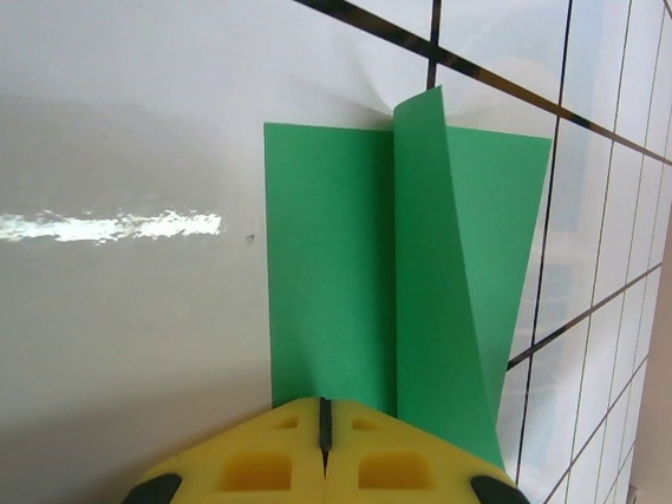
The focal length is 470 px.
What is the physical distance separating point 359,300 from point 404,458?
0.040 m

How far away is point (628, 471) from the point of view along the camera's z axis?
20.45 inches

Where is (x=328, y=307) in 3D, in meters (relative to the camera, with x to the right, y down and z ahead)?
(-0.002, 0.012, 0.097)

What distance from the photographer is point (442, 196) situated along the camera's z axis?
0.093 metres

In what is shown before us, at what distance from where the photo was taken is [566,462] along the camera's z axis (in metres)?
0.285

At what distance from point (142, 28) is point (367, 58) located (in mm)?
49

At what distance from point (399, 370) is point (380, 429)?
0.036 metres

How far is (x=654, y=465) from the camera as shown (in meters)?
0.583

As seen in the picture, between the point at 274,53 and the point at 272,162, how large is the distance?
1.8 centimetres

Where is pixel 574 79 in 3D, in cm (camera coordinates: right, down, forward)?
(10.1, -7.3, 20.0)

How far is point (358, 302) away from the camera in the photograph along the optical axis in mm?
104

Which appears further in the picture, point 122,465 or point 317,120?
point 317,120

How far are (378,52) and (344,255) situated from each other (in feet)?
0.143

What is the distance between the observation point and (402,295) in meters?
0.107

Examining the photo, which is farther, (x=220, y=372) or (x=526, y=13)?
(x=526, y=13)

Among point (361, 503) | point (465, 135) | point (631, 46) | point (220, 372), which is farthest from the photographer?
point (631, 46)

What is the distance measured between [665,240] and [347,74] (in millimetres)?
526

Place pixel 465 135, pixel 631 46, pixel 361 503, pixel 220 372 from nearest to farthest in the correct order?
pixel 361 503
pixel 220 372
pixel 465 135
pixel 631 46

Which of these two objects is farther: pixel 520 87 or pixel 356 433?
pixel 520 87

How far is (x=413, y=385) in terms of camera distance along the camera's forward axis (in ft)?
0.362

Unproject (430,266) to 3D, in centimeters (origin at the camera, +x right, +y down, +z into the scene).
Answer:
(2.0, 0.3, 10.0)

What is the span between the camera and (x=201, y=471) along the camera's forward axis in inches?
2.52

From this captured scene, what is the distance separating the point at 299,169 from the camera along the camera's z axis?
86 mm
